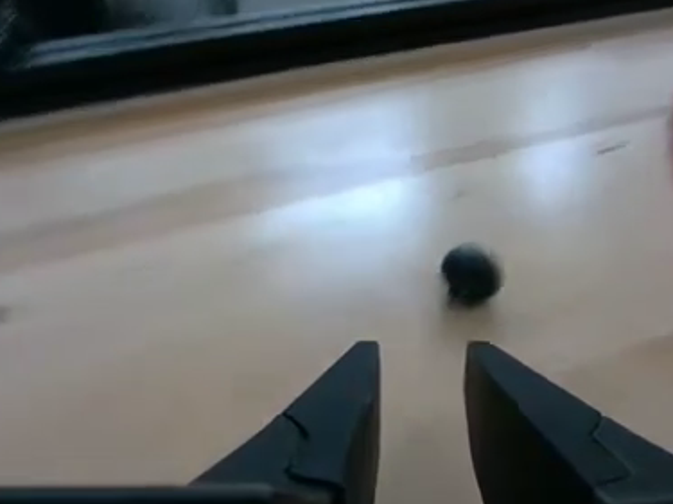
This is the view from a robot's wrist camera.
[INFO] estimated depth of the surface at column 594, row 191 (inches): 7.3
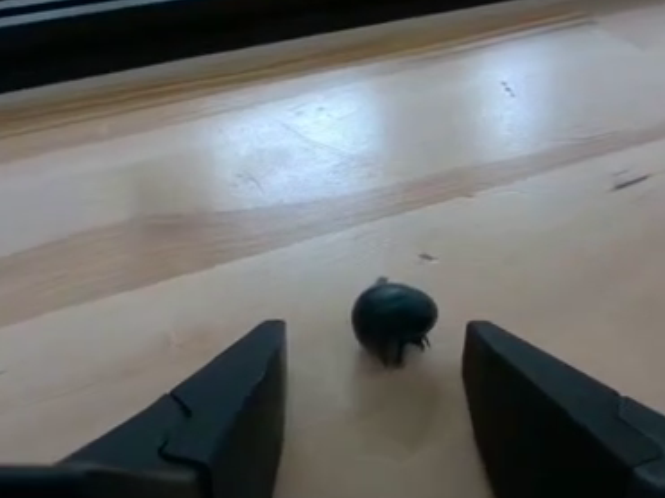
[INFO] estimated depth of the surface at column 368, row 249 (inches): 5.3
